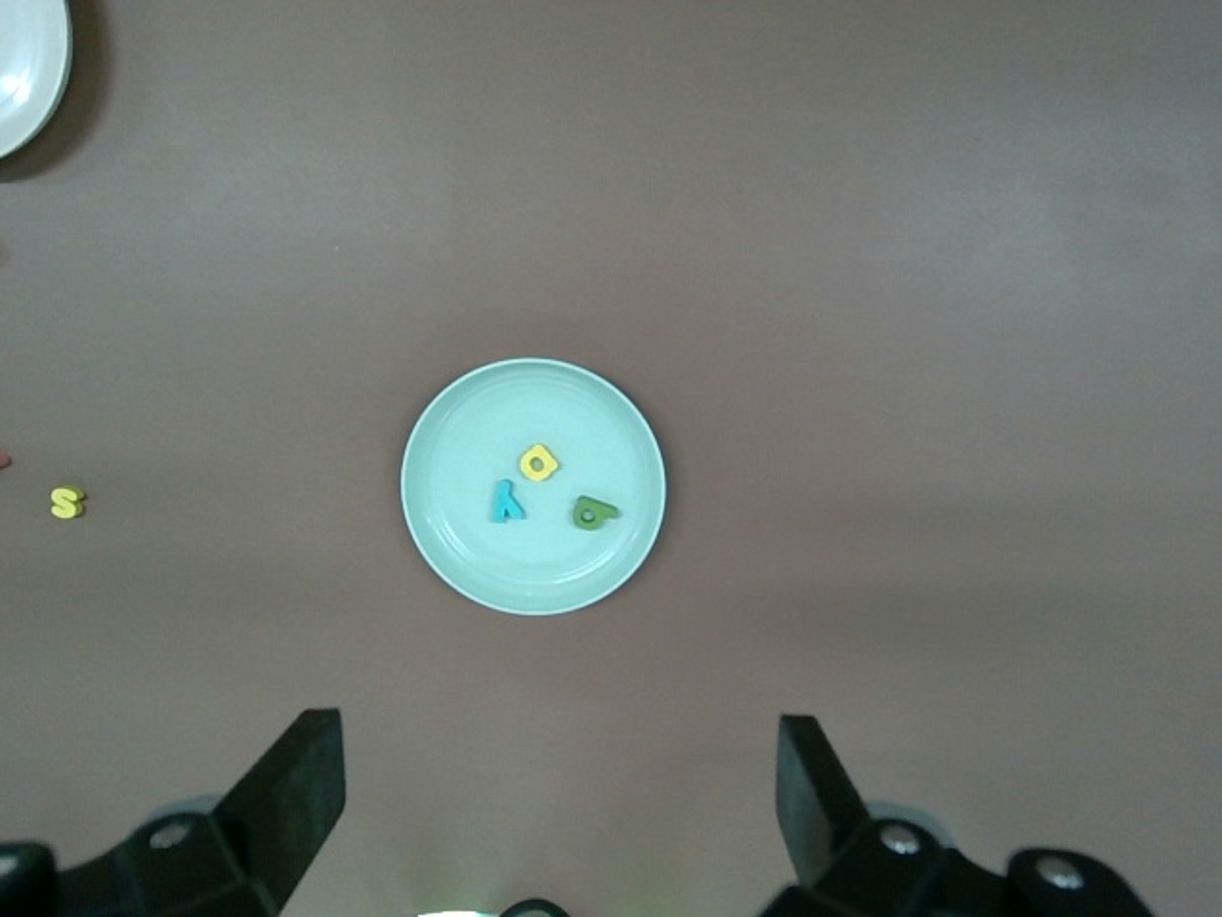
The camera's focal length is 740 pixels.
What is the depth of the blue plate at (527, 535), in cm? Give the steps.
Real size ≈ 19.9 cm
Edges: (401, 487), (665, 487)
Size in the image = 665 - 401 = 264 px
Depth = focal length × real size / size in the image = 740 × 19.9 / 264 = 55.8 cm
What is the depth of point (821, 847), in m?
0.117
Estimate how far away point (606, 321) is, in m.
0.554
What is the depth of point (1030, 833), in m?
0.631
